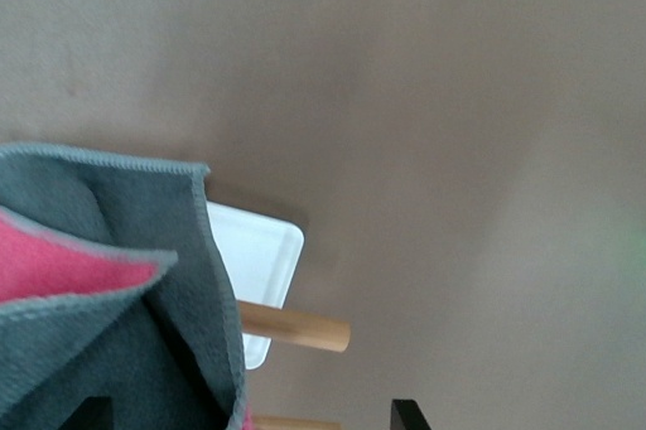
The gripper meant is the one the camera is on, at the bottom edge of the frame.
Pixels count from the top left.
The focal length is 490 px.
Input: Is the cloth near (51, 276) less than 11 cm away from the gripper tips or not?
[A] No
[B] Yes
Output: [B]
